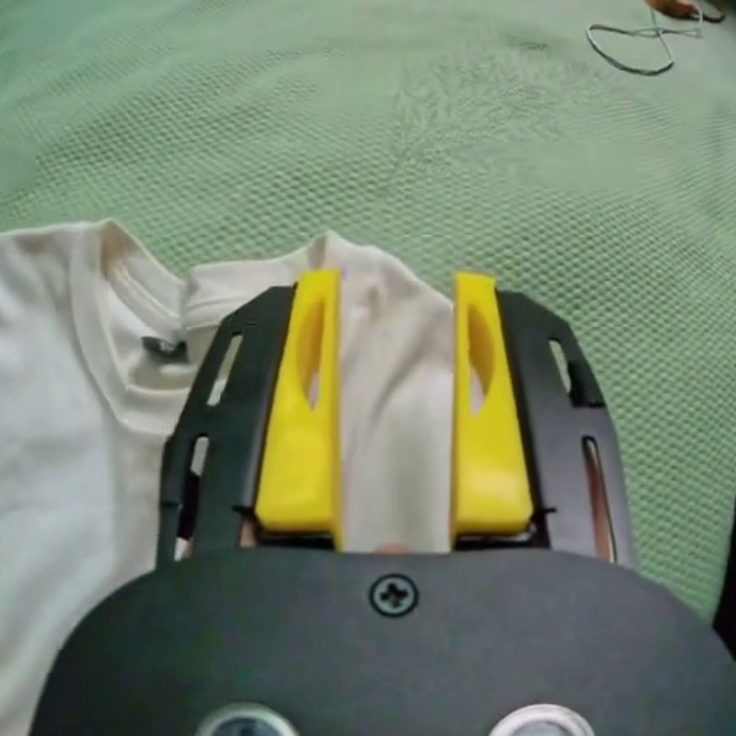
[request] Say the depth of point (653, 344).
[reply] Point (653, 344) appears at a camera distance of 24.0 centimetres.
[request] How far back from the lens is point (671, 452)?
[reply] In camera coordinates, point (671, 452) has a depth of 22.2 centimetres.
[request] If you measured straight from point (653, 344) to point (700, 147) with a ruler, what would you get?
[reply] Measured in 3D, the distance from point (653, 344) to point (700, 147) is 28.8 centimetres.
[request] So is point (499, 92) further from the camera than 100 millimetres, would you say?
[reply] yep
